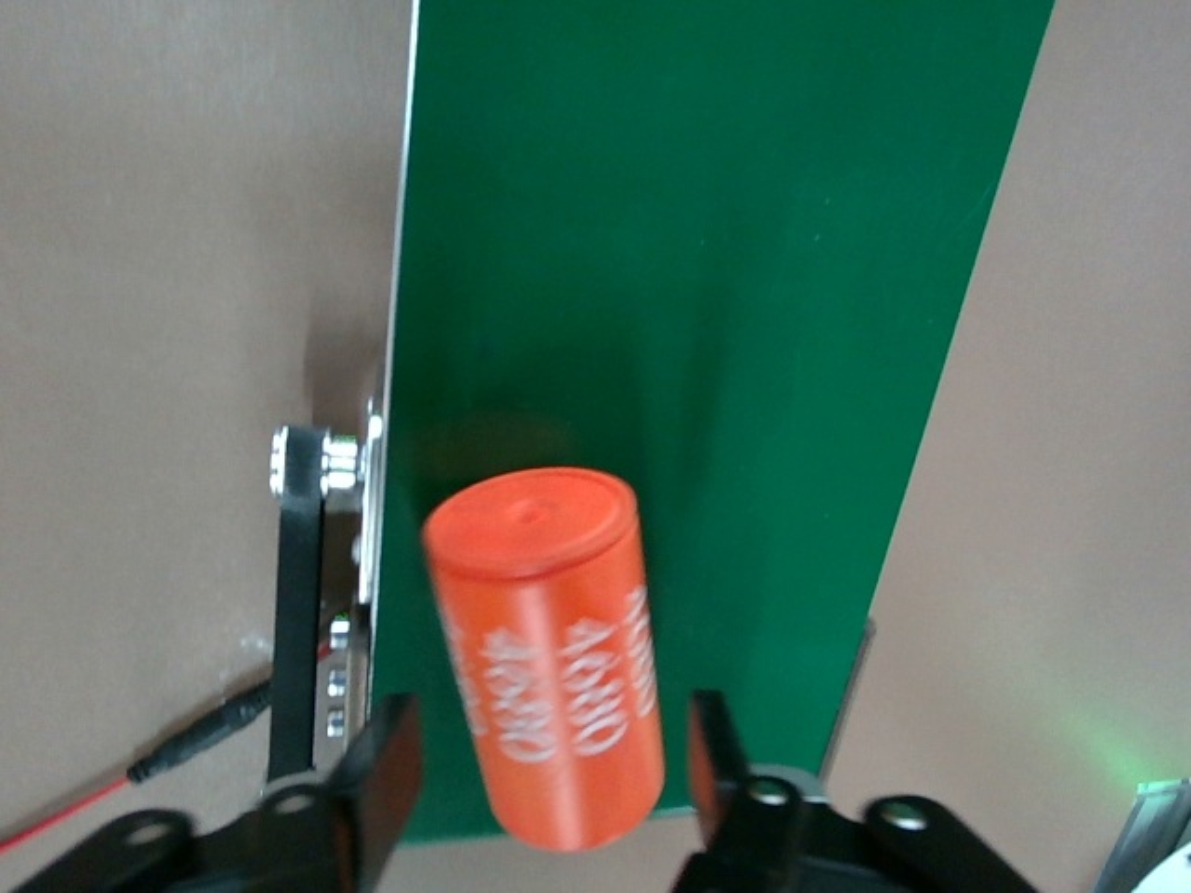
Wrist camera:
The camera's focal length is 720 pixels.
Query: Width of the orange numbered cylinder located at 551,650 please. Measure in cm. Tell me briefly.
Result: Approximately 4.4 cm.
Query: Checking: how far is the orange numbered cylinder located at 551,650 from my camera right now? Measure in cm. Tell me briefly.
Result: Maybe 14.5 cm.
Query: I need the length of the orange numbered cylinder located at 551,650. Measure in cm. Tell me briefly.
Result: I'd put the orange numbered cylinder located at 551,650 at 8.7 cm.
